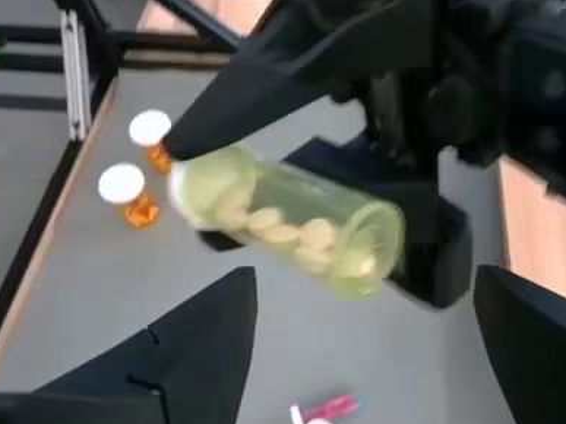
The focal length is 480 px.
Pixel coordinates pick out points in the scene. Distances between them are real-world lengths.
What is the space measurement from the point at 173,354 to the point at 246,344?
2.9cm

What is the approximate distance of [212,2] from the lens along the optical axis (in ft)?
2.48

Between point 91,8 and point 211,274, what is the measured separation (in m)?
0.37

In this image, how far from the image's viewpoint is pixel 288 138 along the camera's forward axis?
0.60m

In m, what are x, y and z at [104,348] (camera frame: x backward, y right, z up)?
(-0.494, -0.176, -0.137)

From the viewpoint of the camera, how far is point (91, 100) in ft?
2.20

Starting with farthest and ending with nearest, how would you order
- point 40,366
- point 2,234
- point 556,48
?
point 2,234 > point 40,366 > point 556,48

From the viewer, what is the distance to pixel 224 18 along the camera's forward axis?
0.73 metres

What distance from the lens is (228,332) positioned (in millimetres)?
81

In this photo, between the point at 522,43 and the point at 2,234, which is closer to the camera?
the point at 522,43

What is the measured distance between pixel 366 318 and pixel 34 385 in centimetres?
33.0

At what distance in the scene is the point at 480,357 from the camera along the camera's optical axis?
44.3cm

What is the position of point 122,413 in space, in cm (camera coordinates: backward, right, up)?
(-4.8, -1.6, -2.0)

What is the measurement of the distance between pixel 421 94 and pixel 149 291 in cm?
42.6

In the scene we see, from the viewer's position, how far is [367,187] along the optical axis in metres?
0.16

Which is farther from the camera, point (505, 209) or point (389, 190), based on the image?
point (505, 209)

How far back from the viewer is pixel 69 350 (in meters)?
0.50

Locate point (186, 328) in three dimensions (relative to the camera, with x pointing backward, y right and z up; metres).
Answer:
(-0.075, -0.014, -0.018)

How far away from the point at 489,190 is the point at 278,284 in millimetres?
266

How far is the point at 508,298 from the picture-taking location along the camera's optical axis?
90 mm

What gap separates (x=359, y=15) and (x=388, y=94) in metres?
0.04

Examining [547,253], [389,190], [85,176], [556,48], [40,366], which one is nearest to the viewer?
[556,48]

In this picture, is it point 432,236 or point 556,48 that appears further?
point 432,236
